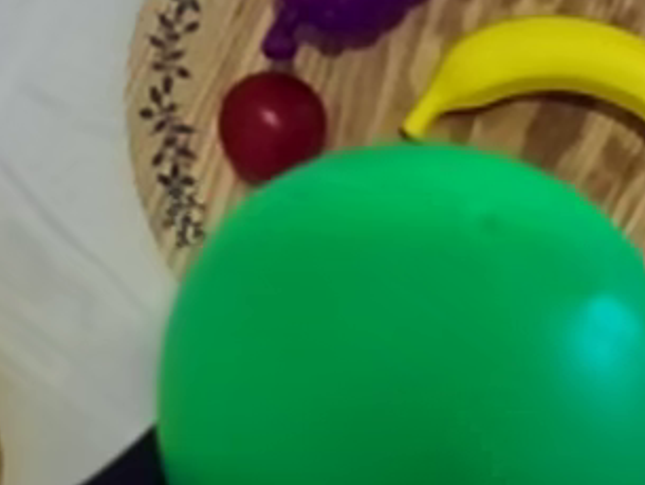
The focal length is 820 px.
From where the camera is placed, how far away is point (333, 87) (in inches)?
16.32

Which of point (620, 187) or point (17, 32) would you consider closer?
point (620, 187)

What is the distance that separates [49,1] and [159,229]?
0.157 m

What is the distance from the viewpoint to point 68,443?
0.446 metres

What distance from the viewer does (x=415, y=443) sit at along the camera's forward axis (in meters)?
0.085

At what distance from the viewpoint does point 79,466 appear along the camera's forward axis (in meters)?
0.444

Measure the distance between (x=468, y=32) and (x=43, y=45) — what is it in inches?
9.60

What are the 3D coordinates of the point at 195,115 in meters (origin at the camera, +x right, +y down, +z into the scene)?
(-0.067, -0.066, 0.422)

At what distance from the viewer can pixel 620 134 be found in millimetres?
380

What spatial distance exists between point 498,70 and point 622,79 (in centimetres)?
5.8

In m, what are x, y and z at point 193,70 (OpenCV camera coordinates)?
(-0.069, -0.090, 0.422)

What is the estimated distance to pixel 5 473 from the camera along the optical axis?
0.455 meters

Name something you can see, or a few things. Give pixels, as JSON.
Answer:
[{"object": "pear", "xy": [426, 405]}]

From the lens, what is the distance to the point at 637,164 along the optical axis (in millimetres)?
378

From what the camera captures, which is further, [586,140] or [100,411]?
[100,411]

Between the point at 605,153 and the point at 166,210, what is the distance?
225mm

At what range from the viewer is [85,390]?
0.444 metres
